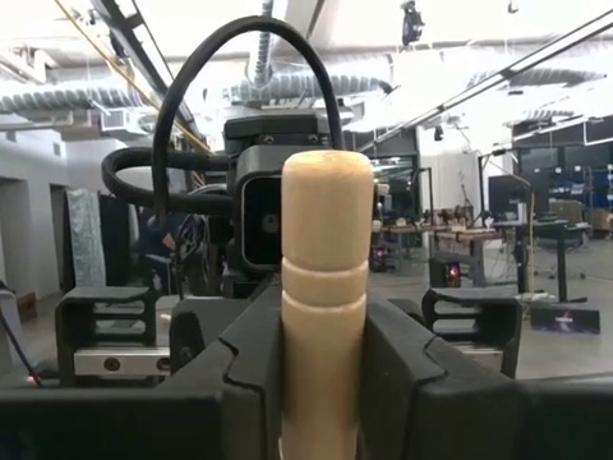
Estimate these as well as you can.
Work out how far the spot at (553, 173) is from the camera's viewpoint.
580.9 centimetres
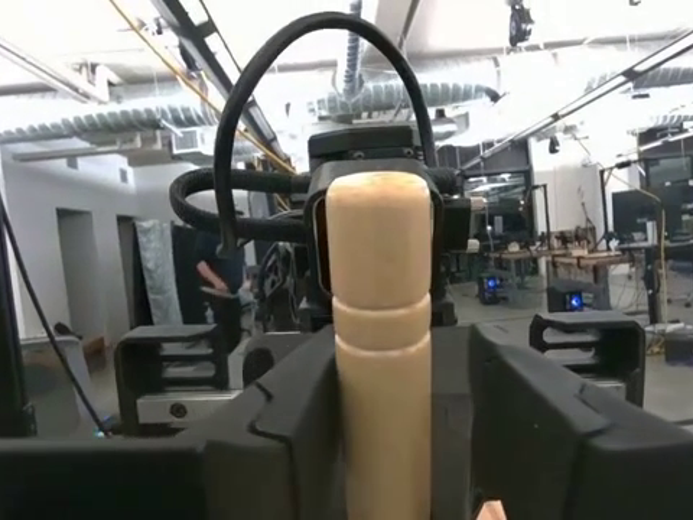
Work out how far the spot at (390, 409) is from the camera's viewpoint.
8.1 centimetres
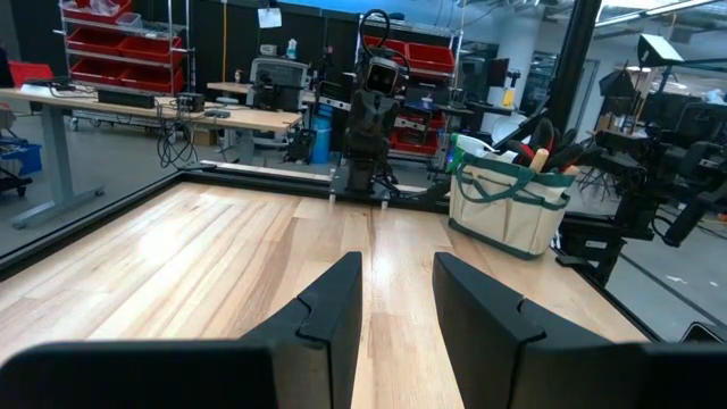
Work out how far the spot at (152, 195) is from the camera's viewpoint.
65.1 centimetres
